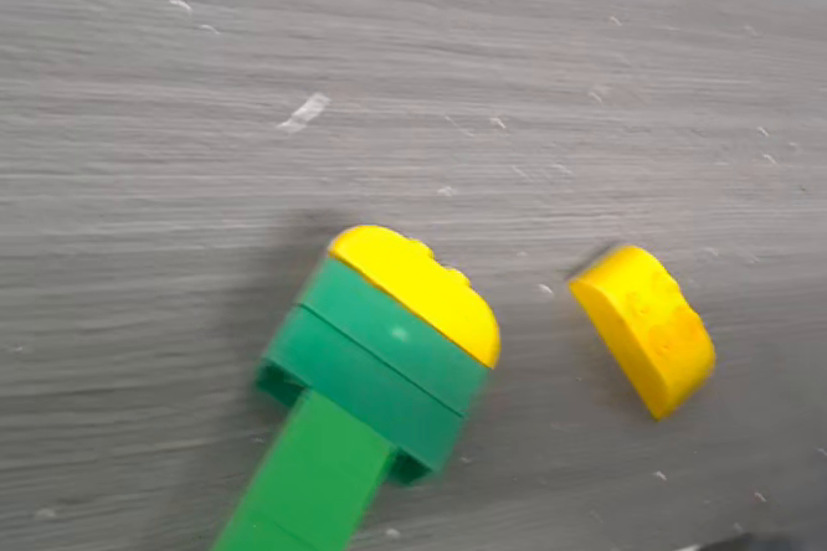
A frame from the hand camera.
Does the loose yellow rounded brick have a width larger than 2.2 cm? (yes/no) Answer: Yes
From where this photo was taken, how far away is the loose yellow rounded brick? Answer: About 31.9 cm
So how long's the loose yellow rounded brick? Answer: About 6.1 cm
